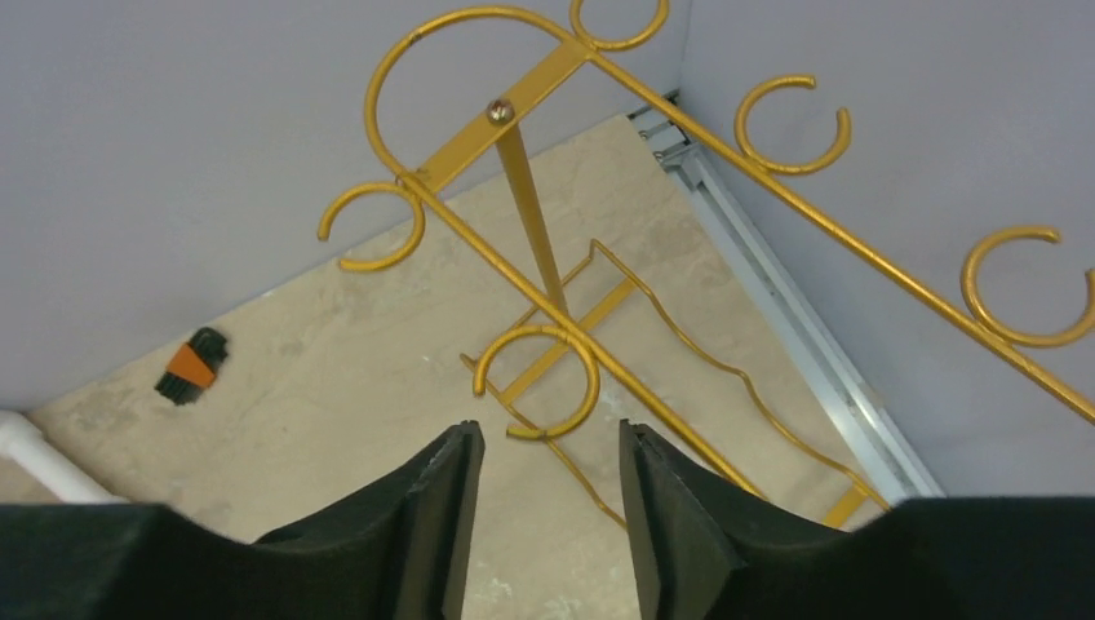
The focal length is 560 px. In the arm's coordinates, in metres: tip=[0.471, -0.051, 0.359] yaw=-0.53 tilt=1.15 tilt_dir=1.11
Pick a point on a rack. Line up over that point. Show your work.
Rack: pixel (492, 129)
Where the gripper would land: (614, 481)
Offset right in the picture: about -0.021 m
Offset up in the picture: about 0.098 m
Picture right, in the arm's axes = (cos(yaw), sin(yaw)) = (cos(-0.53), sin(-0.53)) = (0.863, -0.506)
Picture up, in the arm's axes = (-sin(yaw), cos(yaw)) = (0.506, 0.863)
Move = offset right * picture right + offset up * picture up = -0.021 * (0.863, -0.506) + 0.098 * (0.506, 0.863) = (0.031, 0.095) m
Goal = tip + move = (0.471, -0.051) + (0.031, 0.095) = (0.502, 0.044) m
Length of the move = sqrt(0.031^2 + 0.095^2) = 0.100 m
Lined up before the move (within 0.02 m)? 0.100 >= 0.02, so no
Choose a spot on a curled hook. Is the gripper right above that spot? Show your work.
Curled hook: pixel (1040, 233)
Where the gripper would land: (614, 481)
Offset right in the picture: about 0.218 m
Offset up in the picture: about 0.101 m
Picture right, in the arm's axes = (cos(yaw), sin(yaw)) = (cos(-0.53), sin(-0.53)) = (0.863, -0.506)
Picture up, in the arm's axes = (-sin(yaw), cos(yaw)) = (0.506, 0.863)
Move = offset right * picture right + offset up * picture up = 0.218 * (0.863, -0.506) + 0.101 * (0.506, 0.863) = (0.239, -0.023) m
Goal = tip + move = (0.471, -0.051) + (0.239, -0.023) = (0.710, -0.074) m
Length of the move = sqrt(0.239^2 + (-0.023)^2) = 0.240 m
Lined up (within 0.02 m)? 0.240 >= 0.02, so no
